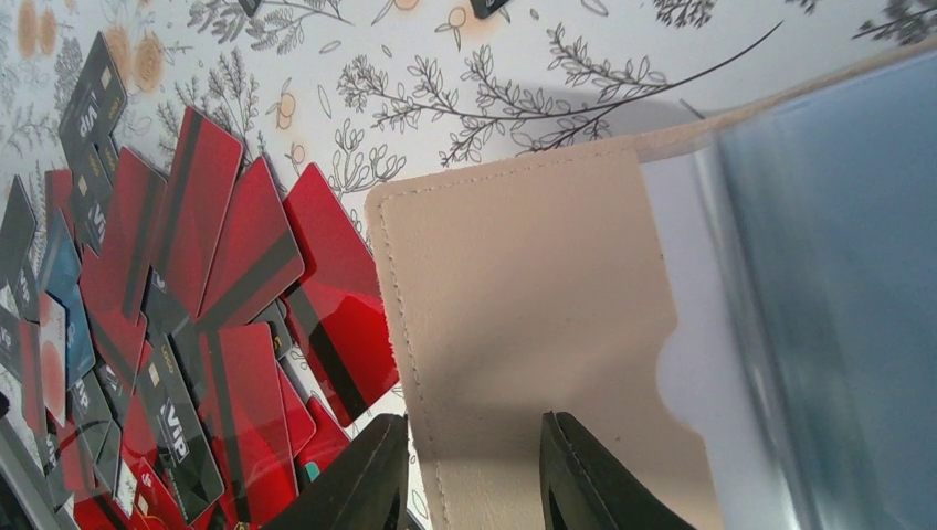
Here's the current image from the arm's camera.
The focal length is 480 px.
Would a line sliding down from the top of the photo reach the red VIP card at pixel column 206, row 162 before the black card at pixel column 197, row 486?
Yes
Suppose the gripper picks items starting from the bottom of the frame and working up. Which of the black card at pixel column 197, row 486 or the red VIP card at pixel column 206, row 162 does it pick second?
The red VIP card
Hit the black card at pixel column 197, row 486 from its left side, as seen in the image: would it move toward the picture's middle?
Yes
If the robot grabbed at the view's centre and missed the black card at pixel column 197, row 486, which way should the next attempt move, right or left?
Left
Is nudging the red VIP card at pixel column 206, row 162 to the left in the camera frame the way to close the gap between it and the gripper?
No
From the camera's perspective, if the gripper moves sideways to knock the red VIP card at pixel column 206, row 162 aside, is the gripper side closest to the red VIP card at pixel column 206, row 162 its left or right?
Left
